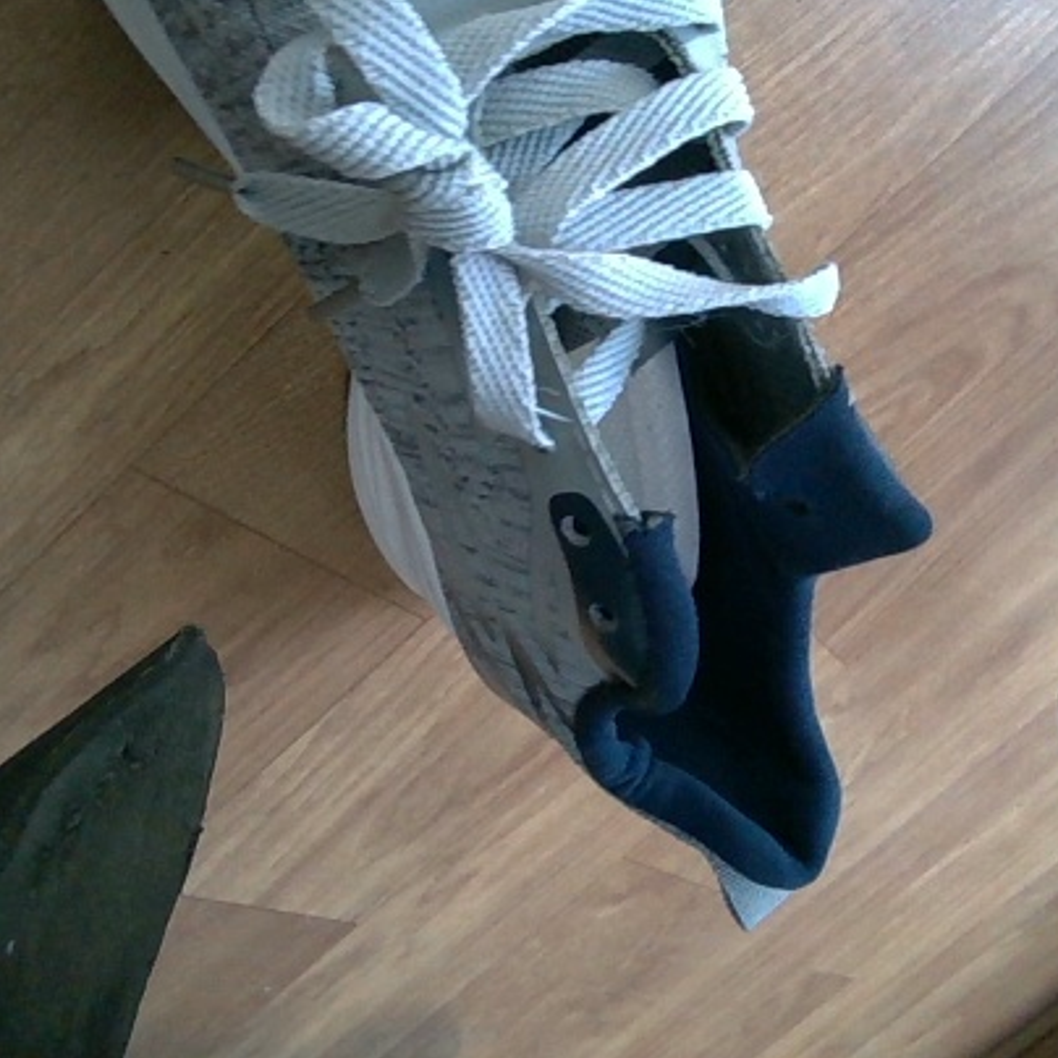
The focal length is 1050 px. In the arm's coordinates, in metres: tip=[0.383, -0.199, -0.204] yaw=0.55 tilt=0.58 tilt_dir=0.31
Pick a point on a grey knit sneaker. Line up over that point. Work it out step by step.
Grey knit sneaker: pixel (569, 404)
Spot straight below the gripper: (310, 303)
Error right in the picture ~ 0.017 m
Error up in the picture ~ 0.003 m
Picture right, in the arm's axes = (cos(yaw), sin(yaw)) = (cos(0.55), sin(0.55)) = (0.853, 0.523)
Picture up, in the arm's axes = (-sin(yaw), cos(yaw)) = (-0.523, 0.853)
Move = error right * picture right + error up * picture up = 0.017 * (0.853, 0.523) + 0.003 * (-0.523, 0.853) = (0.013, 0.011) m
Goal = tip + move = (0.383, -0.199) + (0.013, 0.011) = (0.396, -0.188) m
Distance to move = sqrt(0.013**2 + 0.011**2) = 0.017 m
Lined up before the move (within 0.02 m)? 0.017 < 0.02, so yes
